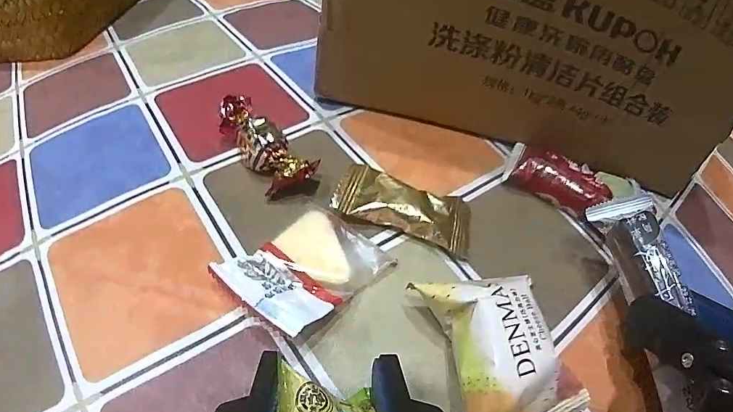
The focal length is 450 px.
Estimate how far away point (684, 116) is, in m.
0.168
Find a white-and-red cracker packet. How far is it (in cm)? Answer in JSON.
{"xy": [304, 268], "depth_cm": 15.6}
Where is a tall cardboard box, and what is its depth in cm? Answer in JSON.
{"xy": [538, 50], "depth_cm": 17.1}
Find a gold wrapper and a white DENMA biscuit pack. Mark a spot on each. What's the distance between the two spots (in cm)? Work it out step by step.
Gold wrapper: at (402, 211), depth ≈ 17.3 cm
White DENMA biscuit pack: at (508, 355), depth ≈ 12.3 cm
Offset in the image plane ≈ 5.3 cm
Depth offset = 17.3 − 12.3 = 5.0 cm
Distance = √(offset in the image plane² + depth offset²) = √(5.3² + 5.0²) = 7.3 cm
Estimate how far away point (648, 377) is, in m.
0.149
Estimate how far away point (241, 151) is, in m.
0.195
